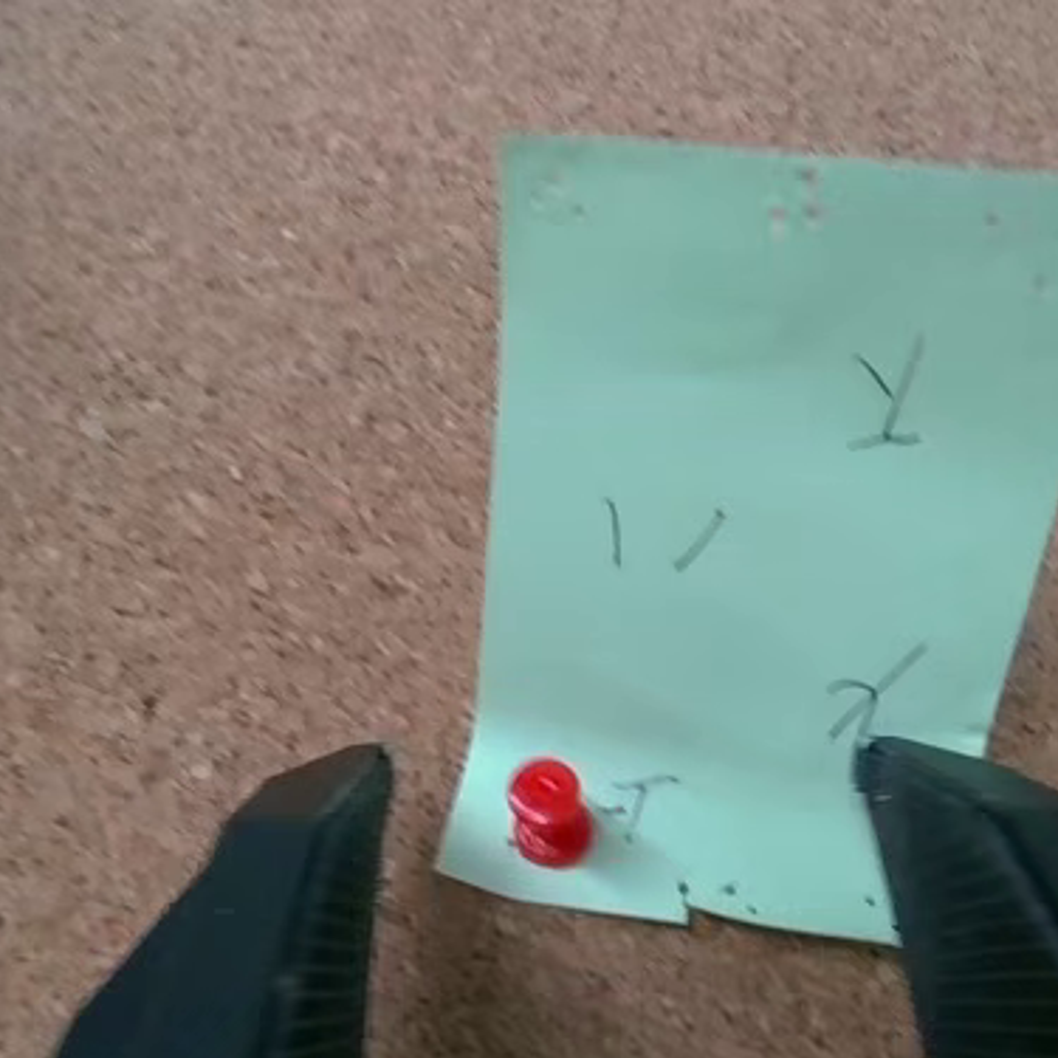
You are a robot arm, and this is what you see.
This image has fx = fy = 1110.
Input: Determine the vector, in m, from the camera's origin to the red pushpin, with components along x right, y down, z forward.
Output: (0.003, 0.014, 0.105)
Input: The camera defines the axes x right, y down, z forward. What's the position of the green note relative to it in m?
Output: (0.025, -0.026, 0.097)
